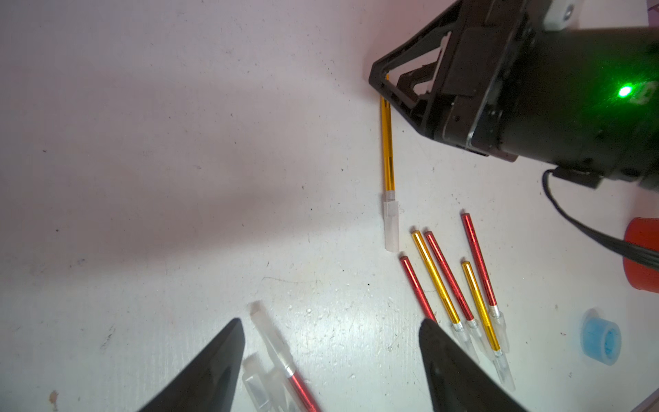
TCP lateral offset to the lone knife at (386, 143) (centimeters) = right 5
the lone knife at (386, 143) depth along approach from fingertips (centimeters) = 14
